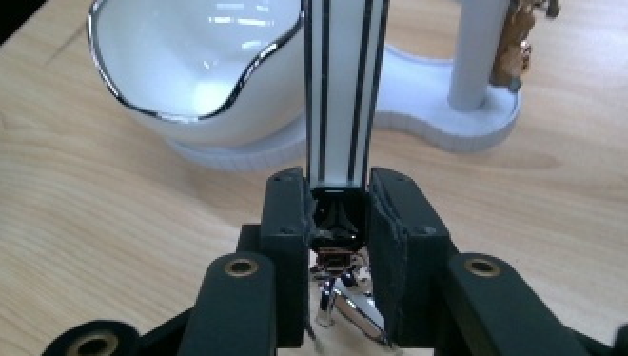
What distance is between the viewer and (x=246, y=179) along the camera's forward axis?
0.26 metres

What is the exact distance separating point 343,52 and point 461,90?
162 millimetres

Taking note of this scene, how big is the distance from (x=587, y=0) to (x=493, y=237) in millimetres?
186

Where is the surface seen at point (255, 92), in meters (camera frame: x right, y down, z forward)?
(-0.026, -0.039, 0.187)

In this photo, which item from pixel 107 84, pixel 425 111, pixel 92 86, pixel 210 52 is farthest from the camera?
pixel 92 86

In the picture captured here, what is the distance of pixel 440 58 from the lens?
0.903ft

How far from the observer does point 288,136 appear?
0.812 ft

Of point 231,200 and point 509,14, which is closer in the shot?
point 509,14

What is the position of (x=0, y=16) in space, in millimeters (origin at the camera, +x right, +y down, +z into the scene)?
(-368, -190, 474)

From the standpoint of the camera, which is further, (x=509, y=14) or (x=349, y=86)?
(x=509, y=14)

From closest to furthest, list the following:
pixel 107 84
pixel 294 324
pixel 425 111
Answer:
1. pixel 294 324
2. pixel 107 84
3. pixel 425 111

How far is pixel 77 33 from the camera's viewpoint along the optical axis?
1.216 ft

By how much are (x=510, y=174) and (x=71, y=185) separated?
11.01 inches

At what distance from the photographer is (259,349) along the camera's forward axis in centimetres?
5.4

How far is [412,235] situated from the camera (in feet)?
0.25

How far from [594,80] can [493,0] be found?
0.11 m

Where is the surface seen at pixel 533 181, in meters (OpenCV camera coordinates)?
(0.117, 0.002, 0.222)

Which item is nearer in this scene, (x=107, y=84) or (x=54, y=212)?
(x=107, y=84)

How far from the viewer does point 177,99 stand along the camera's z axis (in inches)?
10.16

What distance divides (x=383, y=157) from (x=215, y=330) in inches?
7.86

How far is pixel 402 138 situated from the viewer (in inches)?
9.86

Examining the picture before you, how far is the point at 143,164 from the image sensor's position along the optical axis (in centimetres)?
27.7

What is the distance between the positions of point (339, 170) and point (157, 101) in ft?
0.60
